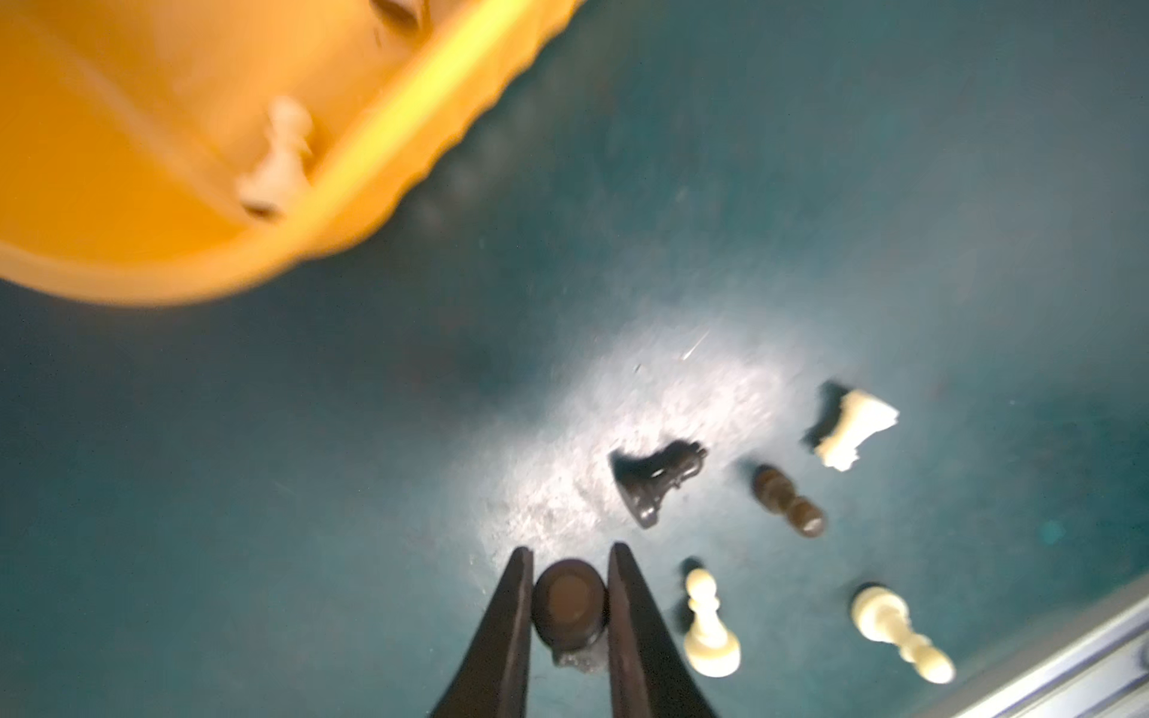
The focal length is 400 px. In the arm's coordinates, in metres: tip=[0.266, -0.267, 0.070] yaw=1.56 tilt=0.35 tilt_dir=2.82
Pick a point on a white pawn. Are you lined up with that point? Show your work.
White pawn: at (880, 611)
Going straight down, the gripper lands at: (569, 576)
Gap right in the image ≈ 0.137 m
Gap up in the image ≈ -0.063 m
Image right, in the arm's axes = (cos(yaw), sin(yaw)) = (cos(1.56), sin(1.56)) = (0.011, 1.000)
Image up, in the arm's axes = (-sin(yaw), cos(yaw)) = (-1.000, 0.011)
Move = gap right · image right + gap up · image up = 0.137 · (0.011, 1.000) + (-0.063) · (-1.000, 0.011) = (0.065, 0.136) m
Target = tip + move = (0.266, -0.267) + (0.065, 0.136) = (0.331, -0.131) m
Distance to move = √(0.065² + 0.136²) = 0.151 m
Lined up (within 0.02 m)? 0.151 ≥ 0.02, so no
